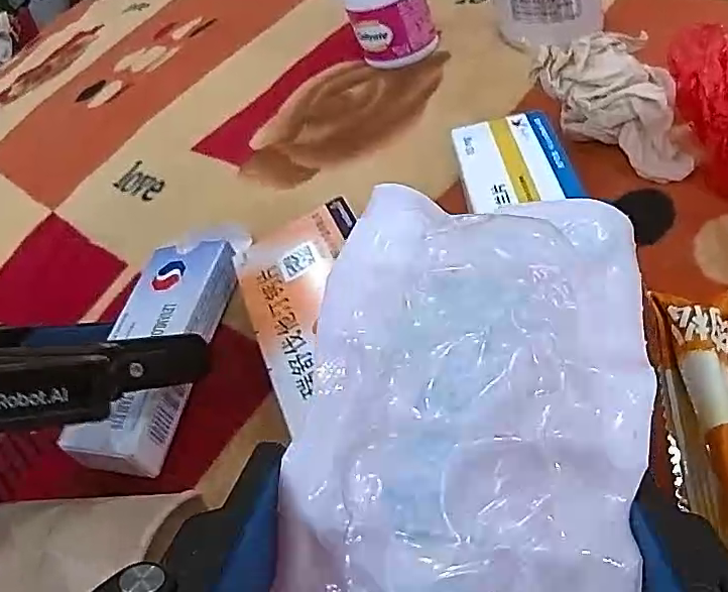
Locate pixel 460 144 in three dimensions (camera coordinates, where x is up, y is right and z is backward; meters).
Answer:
(0.065, 0.041, -0.261)

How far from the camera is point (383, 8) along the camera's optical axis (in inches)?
13.50

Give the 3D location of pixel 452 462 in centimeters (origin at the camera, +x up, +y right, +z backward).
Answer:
(-2.6, 1.4, -9.5)

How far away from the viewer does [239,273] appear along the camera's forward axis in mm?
259

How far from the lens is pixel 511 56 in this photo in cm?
33.8

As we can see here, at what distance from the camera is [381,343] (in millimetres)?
112

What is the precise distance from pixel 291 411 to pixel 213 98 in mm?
297

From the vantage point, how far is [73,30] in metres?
0.76

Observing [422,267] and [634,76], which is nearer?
[422,267]

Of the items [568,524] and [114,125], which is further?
[114,125]

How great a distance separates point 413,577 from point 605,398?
0.04m

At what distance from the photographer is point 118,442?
214 millimetres

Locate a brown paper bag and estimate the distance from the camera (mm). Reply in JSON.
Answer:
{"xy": [68, 533], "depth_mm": 167}

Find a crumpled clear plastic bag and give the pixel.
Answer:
[471, 452]

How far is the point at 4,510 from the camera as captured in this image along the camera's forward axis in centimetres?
18.1

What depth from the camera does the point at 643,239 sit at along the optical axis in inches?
8.63

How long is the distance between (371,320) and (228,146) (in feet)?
0.94

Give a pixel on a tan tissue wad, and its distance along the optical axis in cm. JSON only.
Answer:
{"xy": [612, 99], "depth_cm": 22.9}

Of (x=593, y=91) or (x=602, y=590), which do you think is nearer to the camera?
(x=602, y=590)

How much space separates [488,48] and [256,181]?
159mm
